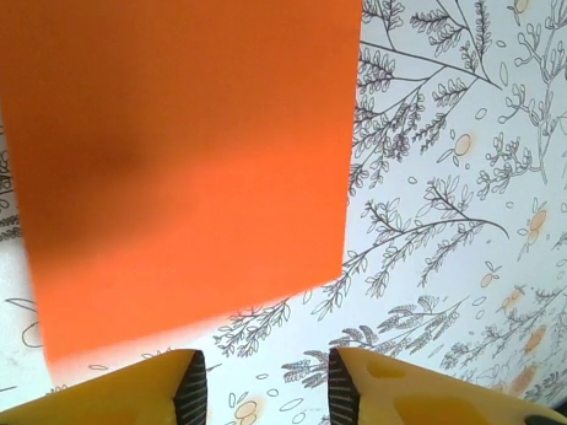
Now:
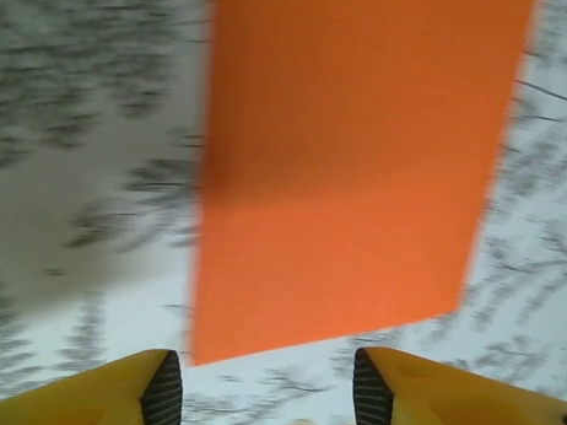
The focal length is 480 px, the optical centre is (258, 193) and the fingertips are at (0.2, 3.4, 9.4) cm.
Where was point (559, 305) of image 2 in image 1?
[459, 262]
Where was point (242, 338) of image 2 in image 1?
[100, 326]
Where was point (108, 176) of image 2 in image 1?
out of view
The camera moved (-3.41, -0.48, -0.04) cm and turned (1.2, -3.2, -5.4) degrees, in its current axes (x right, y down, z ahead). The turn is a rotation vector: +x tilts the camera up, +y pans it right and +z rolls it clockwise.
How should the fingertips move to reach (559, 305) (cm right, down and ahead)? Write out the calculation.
Match in image 1: (459, 262)
Lens distortion: small
With the camera's turn undone = (459, 262) rotated by (-1.2, 3.2, 5.4) degrees = (484, 295)
Disparity in x = 484 - 559 = -75 px
Pixels from centre = 484 - 258 = 226 px
Depth = (focal length * move right - pixels from centre * move ahead) / disparity = (480 * (-3.41) - 226 * (-0.04)) / (-75) = (-1636.8 - (-9.04)) / (-75) = -1627.76 / (-75) = 21.7 cm
Right of the camera ≈ 13.8 cm
Down from the camera ≈ 5.1 cm
Offset = (right, down, depth) - fingertips = (13.8, 5.1, 21.7) - (0.2, 3.4, 9.4) = (13.6, 1.7, 12.3) cm
Between the fingers? no
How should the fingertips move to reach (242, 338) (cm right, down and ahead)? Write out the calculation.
Match in image 1: (100, 326)
Lens distortion: small
With the camera's turn undone = (100, 326) rotated by (-1.2, 3.2, 5.4) degrees = (116, 320)
Disparity in x = 116 - 242 = -126 px
Pixels from centre = 116 - 258 = -142 px
Depth = (focal length * move right - pixels from centre * move ahead) / disparity = (480 * (-3.41) - (-142) * (-0.04)) / (-126) = (-1636.8 - 5.68) / (-126) = -1642.48 / (-126) = 13.0 cm
Right of the camera = (x - centre x) * depth / focal length = (242 - 258) * 13.0 / 480 = -0.4 cm
Down from the camera = (y - centre y) * depth / focal length = (338 - 193) * 13.0 / 480 = 3.9 cm
Offset = (right, down, depth) - fingertips = (-0.4, 3.9, 13.0) - (0.2, 3.4, 9.4) = (-0.6, 0.5, 3.6) cm
Between the fingers? no
